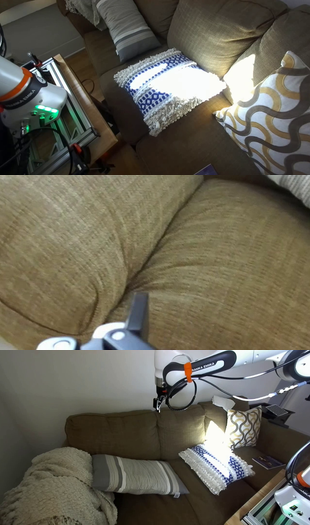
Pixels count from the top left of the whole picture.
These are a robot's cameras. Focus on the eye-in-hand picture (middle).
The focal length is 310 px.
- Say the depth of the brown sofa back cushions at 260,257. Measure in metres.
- I'd say 0.486 metres.
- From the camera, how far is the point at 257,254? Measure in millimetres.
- It's roughly 490 millimetres from the lens.
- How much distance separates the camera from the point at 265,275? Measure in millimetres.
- Depth: 470 millimetres.
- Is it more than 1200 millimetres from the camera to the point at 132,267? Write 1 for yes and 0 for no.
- 0
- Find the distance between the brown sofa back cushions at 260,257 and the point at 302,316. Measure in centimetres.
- They're about 10.6 centimetres apart.
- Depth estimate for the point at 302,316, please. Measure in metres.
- 0.443 metres.
